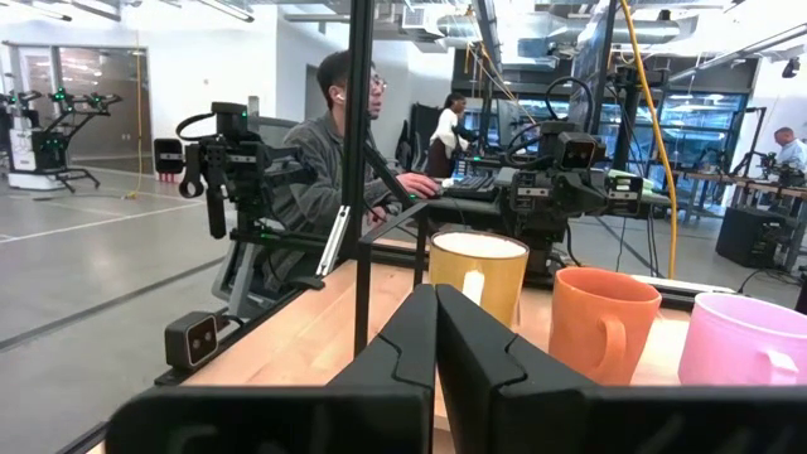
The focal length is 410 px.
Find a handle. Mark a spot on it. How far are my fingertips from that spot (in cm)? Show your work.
Where the fingertips would meet: pixel (439, 298), depth ≈ 10.9 cm
Handle: pixel (614, 328), depth ≈ 31.7 cm
Ahead = object depth − fingertip depth = 31.7 − 10.9 = 20.8 cm
Right of the fingertips ≈ 15.7 cm
Down from the fingertips ≈ 5.9 cm
Straight-line distance = √(ahead² + right² + down²) = √(20.8² + 15.7² + 5.9²) = 26.7 cm
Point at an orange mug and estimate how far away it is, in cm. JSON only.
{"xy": [607, 304], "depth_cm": 33.2}
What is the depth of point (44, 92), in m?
4.761
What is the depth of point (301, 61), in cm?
514.9
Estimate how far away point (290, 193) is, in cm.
96.1
